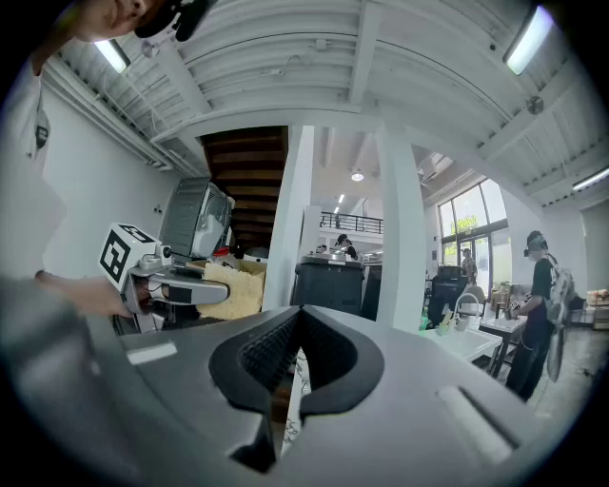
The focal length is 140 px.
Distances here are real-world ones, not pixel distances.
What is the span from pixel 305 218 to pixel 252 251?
0.98m

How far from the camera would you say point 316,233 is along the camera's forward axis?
223.7 cm

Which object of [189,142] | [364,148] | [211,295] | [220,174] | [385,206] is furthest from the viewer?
[364,148]

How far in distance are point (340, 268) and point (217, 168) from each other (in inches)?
92.92

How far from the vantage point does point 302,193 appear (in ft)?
5.93

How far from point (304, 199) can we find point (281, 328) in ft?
6.95

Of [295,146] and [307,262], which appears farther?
[295,146]

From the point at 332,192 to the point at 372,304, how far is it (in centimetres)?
533.7

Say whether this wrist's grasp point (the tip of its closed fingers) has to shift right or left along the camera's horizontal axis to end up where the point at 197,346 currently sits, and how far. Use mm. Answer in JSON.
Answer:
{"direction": "left", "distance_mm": 36}

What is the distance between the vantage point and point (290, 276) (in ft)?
5.06

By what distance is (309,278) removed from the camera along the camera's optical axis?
3.600 feet

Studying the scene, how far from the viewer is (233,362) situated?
4.0cm

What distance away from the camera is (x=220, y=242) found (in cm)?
156.6

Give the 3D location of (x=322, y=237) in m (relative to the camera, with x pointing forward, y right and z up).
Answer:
(6.132, 0.788, 0.078)

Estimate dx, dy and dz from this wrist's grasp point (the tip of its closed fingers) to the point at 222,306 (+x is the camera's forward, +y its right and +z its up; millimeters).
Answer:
(73, -110, -44)

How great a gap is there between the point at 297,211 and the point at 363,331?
1.55 m

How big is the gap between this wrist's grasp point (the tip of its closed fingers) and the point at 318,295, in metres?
1.03

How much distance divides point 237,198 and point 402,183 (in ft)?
7.99

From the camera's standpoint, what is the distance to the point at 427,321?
0.78m

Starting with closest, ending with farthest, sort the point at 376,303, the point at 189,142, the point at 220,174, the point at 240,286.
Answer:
the point at 240,286
the point at 376,303
the point at 189,142
the point at 220,174

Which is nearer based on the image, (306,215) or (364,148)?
(306,215)

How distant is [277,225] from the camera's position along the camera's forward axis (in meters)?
1.10

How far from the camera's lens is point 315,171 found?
519.8cm

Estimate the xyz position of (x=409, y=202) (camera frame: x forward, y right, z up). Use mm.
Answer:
(835, 720, 252)

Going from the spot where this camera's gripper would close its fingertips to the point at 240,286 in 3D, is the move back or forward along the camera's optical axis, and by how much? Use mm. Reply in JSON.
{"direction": "forward", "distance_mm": 83}

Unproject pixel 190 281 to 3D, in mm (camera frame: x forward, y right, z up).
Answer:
(156, -147, -55)

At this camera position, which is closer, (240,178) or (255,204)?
(240,178)
